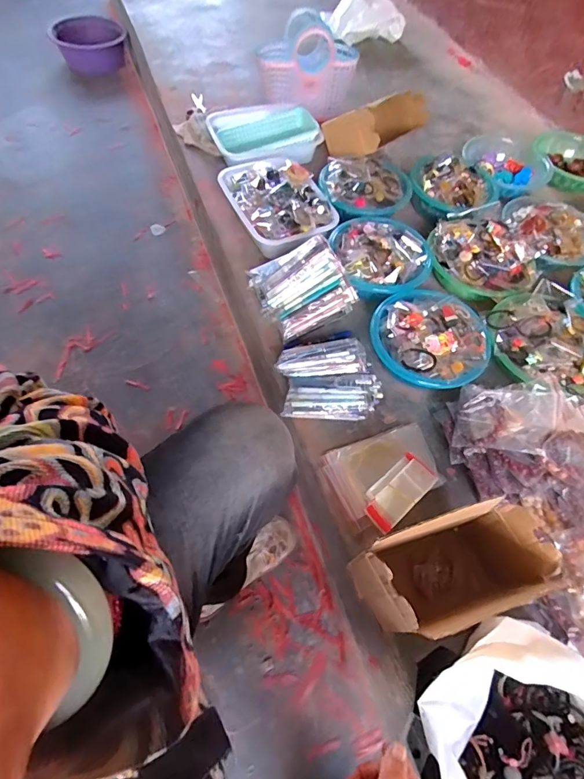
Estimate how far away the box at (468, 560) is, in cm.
58.8
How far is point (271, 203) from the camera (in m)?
0.940
